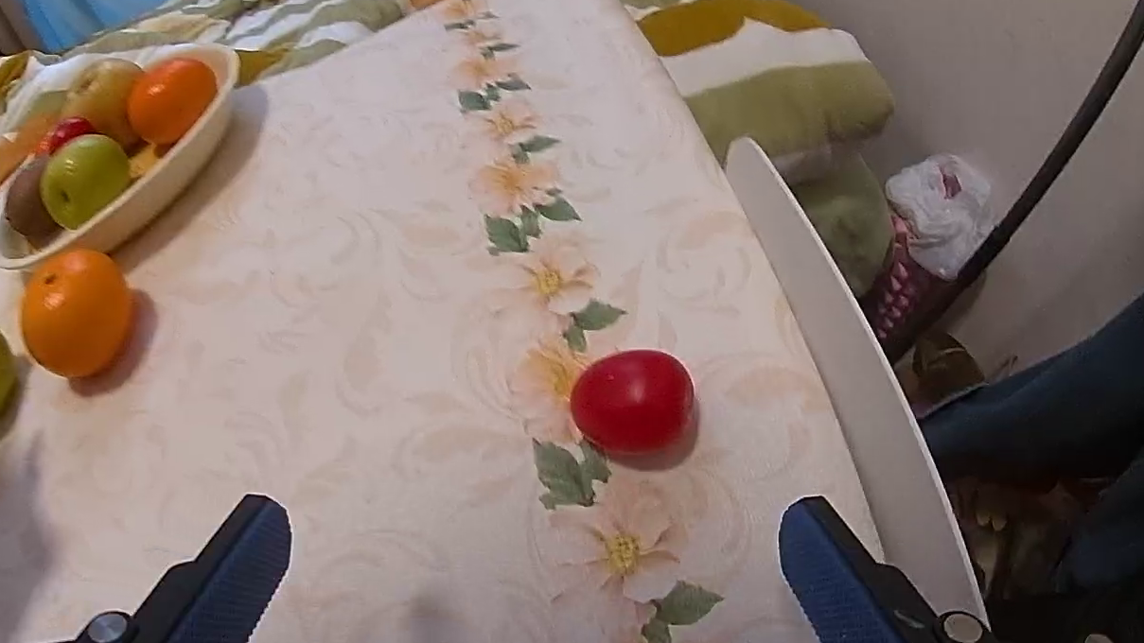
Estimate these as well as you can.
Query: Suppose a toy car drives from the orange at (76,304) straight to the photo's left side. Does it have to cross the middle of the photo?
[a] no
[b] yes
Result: a
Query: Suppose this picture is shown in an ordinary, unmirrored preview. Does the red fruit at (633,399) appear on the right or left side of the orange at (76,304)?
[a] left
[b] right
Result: b
